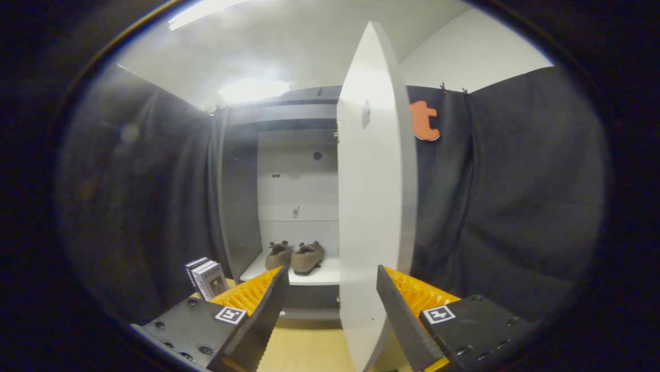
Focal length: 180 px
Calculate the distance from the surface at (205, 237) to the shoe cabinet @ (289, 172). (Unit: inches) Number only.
32
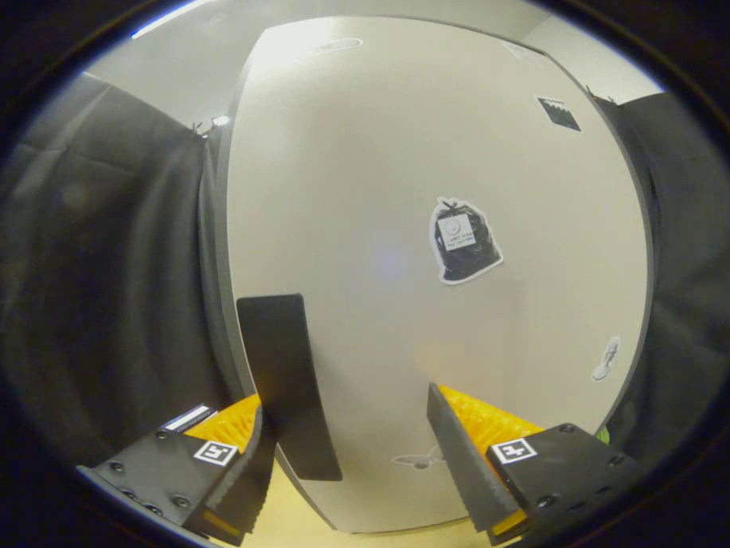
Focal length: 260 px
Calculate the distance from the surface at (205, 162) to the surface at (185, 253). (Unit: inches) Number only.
16
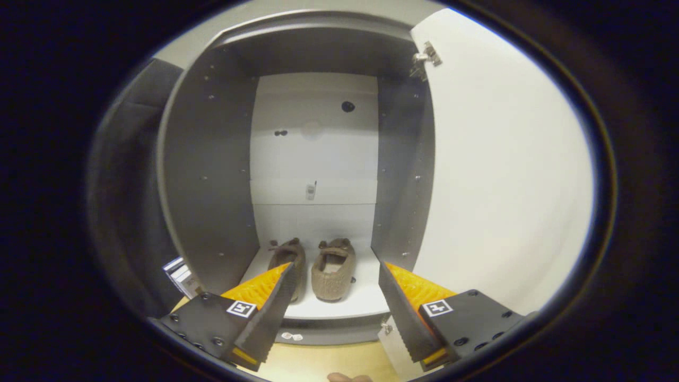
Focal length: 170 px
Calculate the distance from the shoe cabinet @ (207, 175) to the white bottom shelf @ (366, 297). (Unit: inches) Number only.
16
